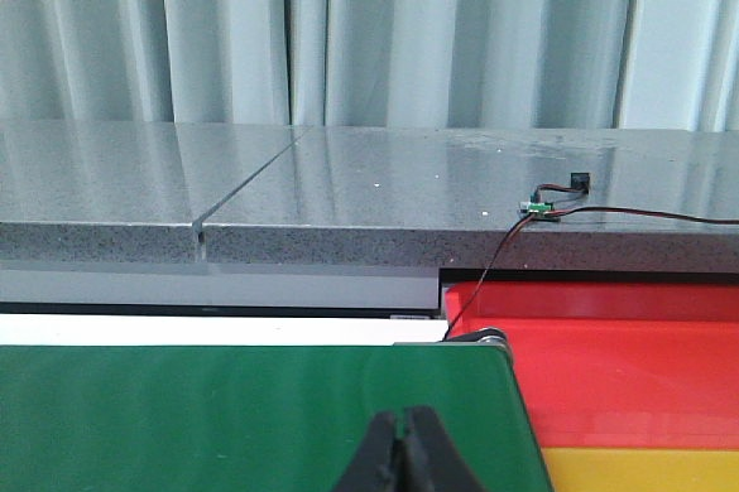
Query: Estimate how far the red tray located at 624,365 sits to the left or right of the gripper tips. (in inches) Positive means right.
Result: 7.1
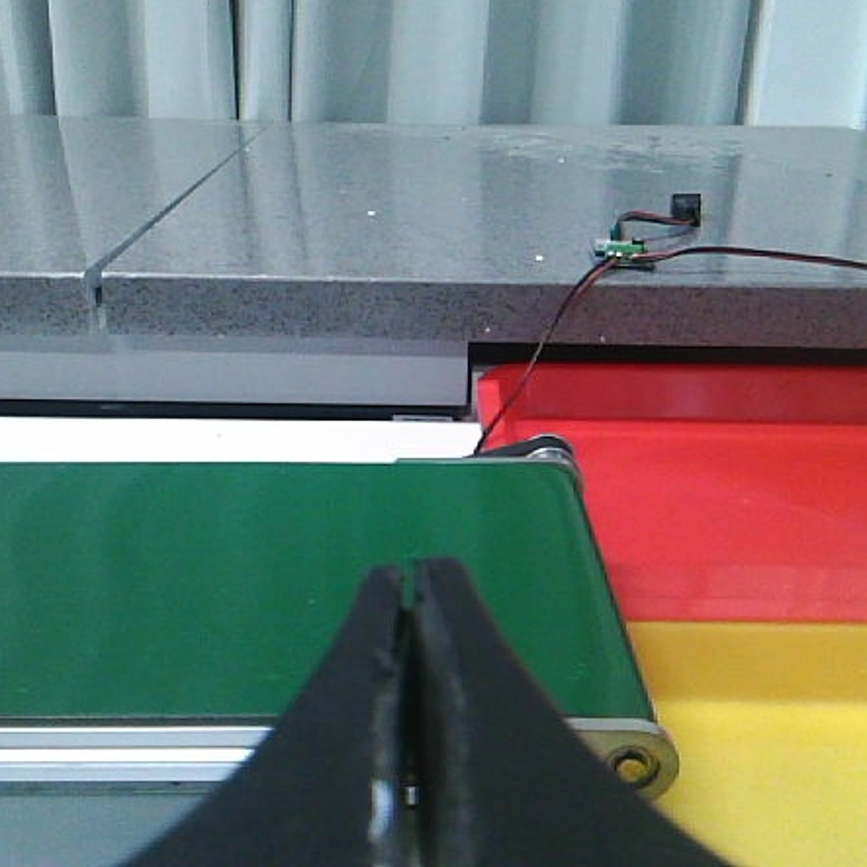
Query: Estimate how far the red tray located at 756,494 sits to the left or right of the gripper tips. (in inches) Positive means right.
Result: 7.1
